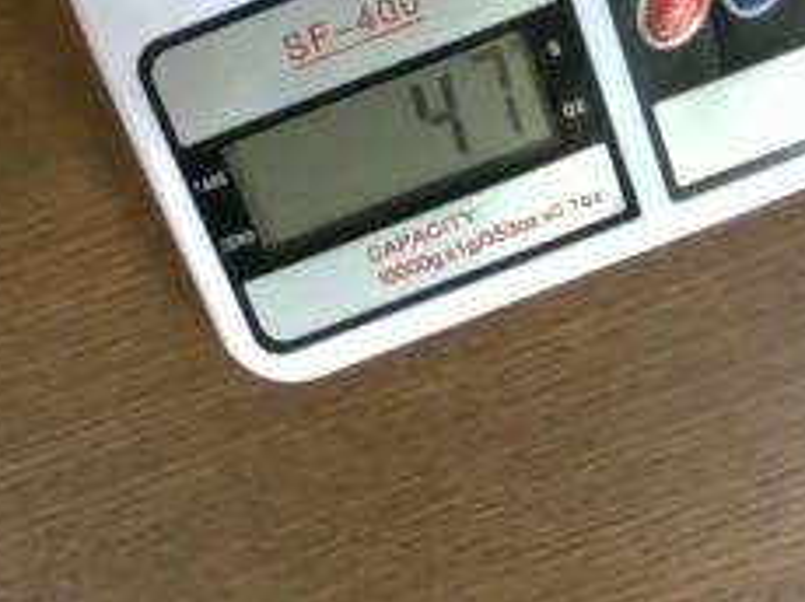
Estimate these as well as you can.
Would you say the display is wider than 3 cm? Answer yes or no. No
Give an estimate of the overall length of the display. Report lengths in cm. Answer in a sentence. It's 5.2 cm long.
